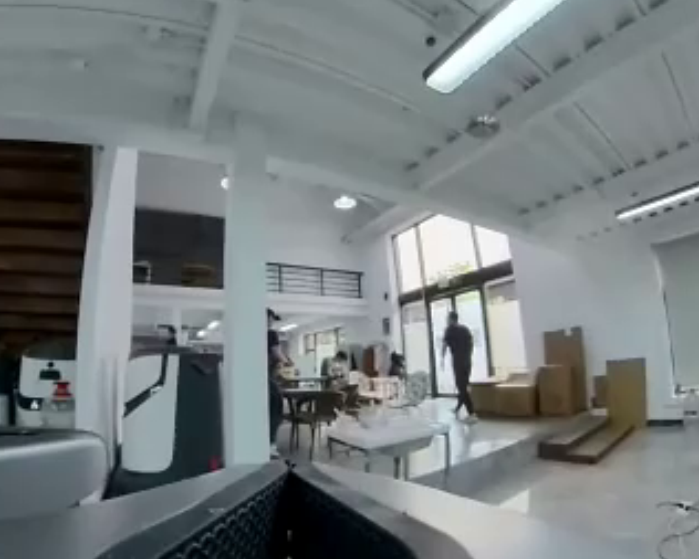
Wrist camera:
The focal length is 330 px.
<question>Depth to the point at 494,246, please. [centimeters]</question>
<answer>582</answer>
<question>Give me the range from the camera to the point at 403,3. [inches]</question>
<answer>56</answer>
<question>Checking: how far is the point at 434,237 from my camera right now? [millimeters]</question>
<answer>6535</answer>
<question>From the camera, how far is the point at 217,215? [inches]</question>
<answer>281</answer>
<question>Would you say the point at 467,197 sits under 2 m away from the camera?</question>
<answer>nope</answer>
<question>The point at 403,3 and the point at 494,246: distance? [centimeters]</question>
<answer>500</answer>
